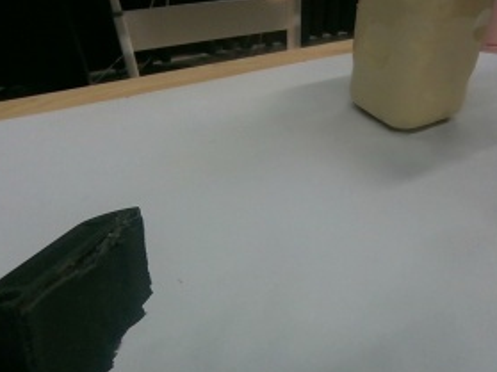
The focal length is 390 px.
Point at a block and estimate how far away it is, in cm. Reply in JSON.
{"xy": [414, 57], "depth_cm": 28.1}
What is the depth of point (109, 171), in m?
0.276
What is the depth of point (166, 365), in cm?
16.9
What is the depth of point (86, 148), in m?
0.299
